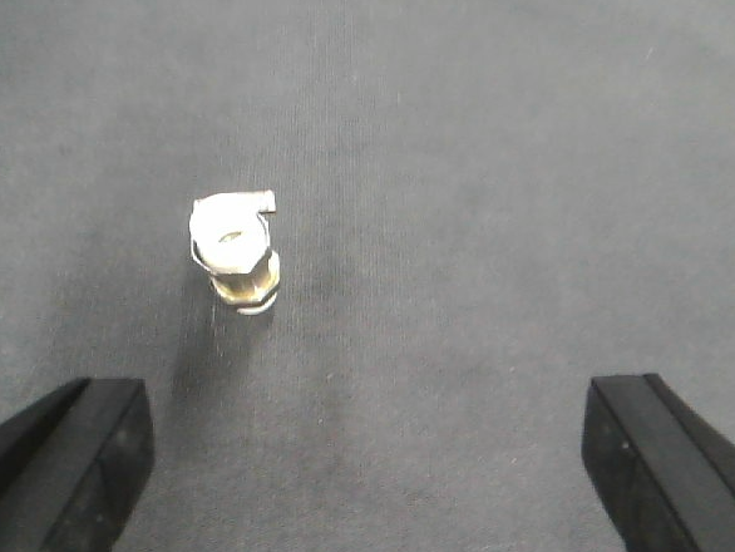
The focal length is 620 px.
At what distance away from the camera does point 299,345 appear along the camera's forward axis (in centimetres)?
38.1

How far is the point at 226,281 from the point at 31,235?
0.523 ft

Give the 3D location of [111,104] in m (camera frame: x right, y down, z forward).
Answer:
(-0.186, -0.124, 0.444)

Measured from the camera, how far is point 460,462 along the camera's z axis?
0.358 meters

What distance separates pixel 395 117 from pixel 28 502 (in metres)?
0.404

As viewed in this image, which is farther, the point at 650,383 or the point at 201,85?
the point at 201,85

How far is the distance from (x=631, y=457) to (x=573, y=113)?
412 mm

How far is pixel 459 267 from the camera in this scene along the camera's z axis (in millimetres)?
406

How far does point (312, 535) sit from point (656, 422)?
0.925ft

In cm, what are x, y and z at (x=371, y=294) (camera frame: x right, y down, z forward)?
(0.3, 1.2, 39.6)

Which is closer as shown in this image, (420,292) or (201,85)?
(420,292)

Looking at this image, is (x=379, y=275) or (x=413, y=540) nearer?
(x=413, y=540)

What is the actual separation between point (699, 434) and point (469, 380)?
0.288 meters

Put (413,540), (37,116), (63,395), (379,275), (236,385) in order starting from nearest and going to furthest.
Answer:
(63,395) → (413,540) → (236,385) → (379,275) → (37,116)

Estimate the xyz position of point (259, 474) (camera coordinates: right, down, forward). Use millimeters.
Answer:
(-60, 110, 352)

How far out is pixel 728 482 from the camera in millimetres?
82

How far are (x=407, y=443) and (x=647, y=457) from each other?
0.282m

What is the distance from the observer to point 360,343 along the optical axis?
0.383 meters

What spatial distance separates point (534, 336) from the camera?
389 millimetres

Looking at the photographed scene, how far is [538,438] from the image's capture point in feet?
1.198

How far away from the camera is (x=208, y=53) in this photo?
467mm

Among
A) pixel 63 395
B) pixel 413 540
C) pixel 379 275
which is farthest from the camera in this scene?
pixel 379 275

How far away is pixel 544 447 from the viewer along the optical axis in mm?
363
